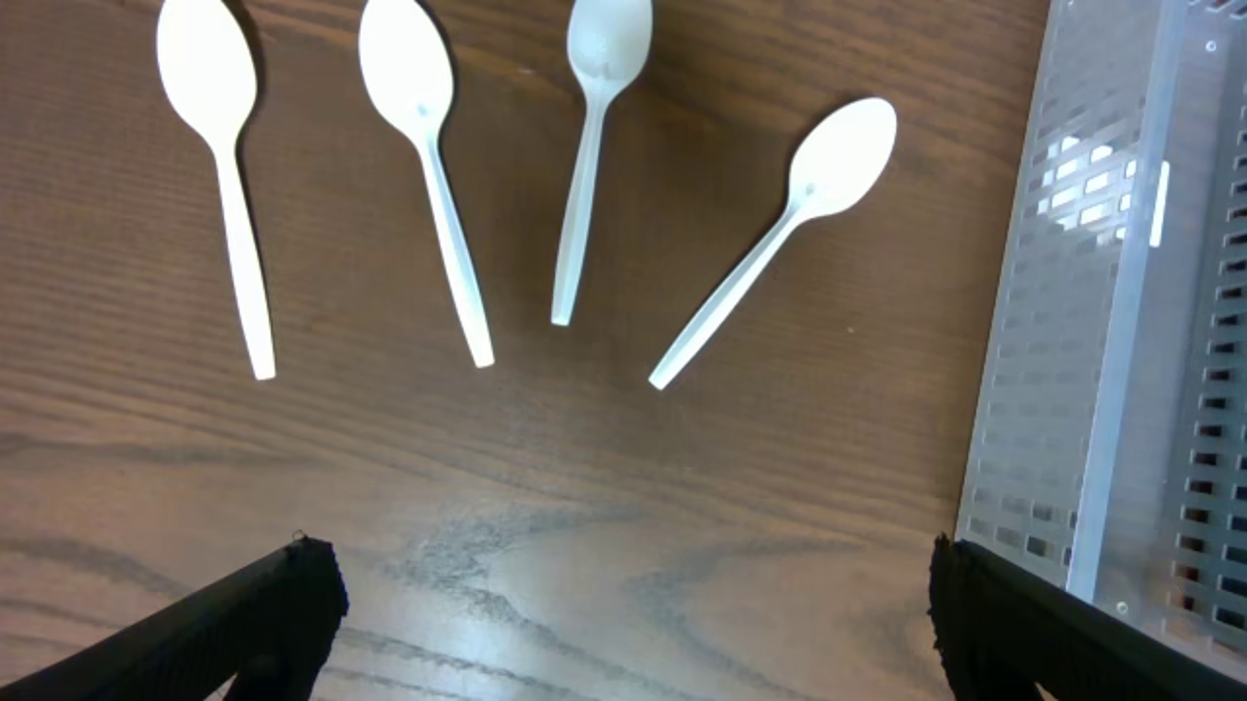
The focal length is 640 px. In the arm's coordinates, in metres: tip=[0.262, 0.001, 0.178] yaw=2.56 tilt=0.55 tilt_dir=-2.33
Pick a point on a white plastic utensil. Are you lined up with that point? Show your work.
White plastic utensil: pixel (612, 36)
Where the gripper would land: (577, 463)
Error right in the image ~ 0.011 m
Error up in the image ~ 0.194 m
Image right, in the arm's axes = (cos(yaw), sin(yaw)) = (cos(2.56), sin(2.56)) = (-0.836, 0.549)
Image up, in the arm's axes = (-sin(yaw), cos(yaw)) = (-0.549, -0.836)
Move = error right * image right + error up * image up = 0.011 * (-0.836, 0.549) + 0.194 * (-0.549, -0.836) = (-0.116, -0.156) m
New position = tip + move = (0.262, 0.001) + (-0.116, -0.156) = (0.146, -0.155) m
Length of the move = sqrt((-0.116)**2 + (-0.156)**2) = 0.194 m
Lined up (within 0.02 m)? 0.194 >= 0.02, so no
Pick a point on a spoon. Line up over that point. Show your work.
Spoon: pixel (842, 156)
Where the gripper would land: (577, 463)
Error right in the image ~ 0.120 m
Error up in the image ~ 0.143 m
Image right, in the arm's axes = (cos(yaw), sin(yaw)) = (cos(2.56), sin(2.56)) = (-0.836, 0.549)
Image up, in the arm's axes = (-sin(yaw), cos(yaw)) = (-0.549, -0.836)
Move = error right * image right + error up * image up = 0.120 * (-0.836, 0.549) + 0.143 * (-0.549, -0.836) = (-0.179, -0.054) m
New position = tip + move = (0.262, 0.001) + (-0.179, -0.054) = (0.083, -0.053) m
Length of the move = sqrt((-0.179)**2 + (-0.054)**2) = 0.187 m
Lined up before moving (within 0.02 m)? 0.187 >= 0.02, so no
